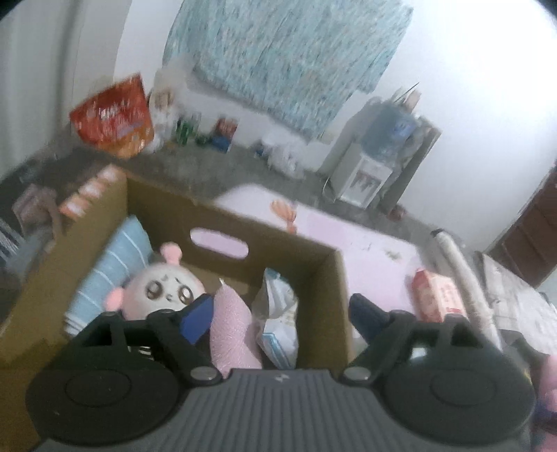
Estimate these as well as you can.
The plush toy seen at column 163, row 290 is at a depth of 9.2 inches.
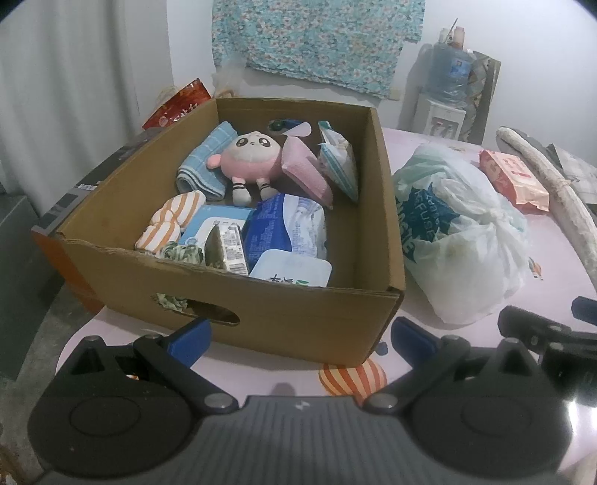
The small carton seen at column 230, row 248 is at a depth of 9.2 inches.
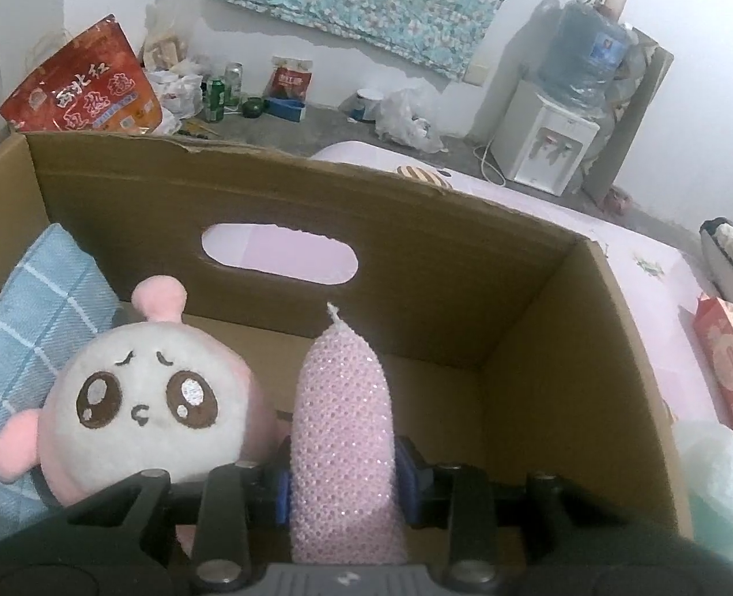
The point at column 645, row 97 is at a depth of 49.9 inches.
